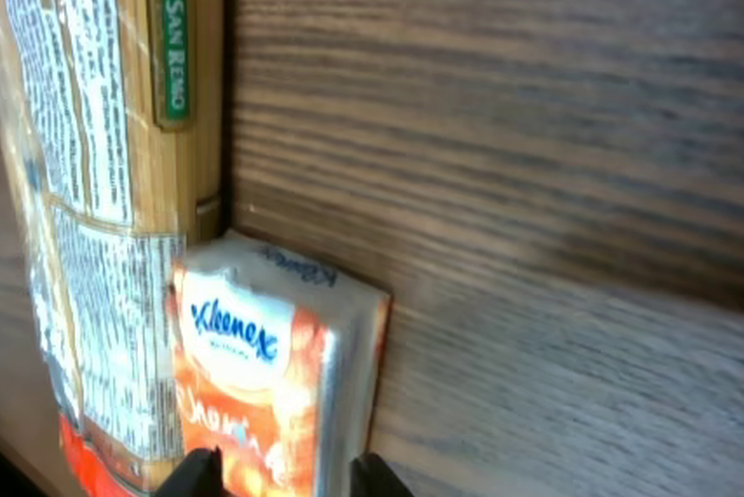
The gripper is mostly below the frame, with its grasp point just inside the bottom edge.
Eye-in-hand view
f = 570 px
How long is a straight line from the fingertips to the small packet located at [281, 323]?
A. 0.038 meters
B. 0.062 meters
A
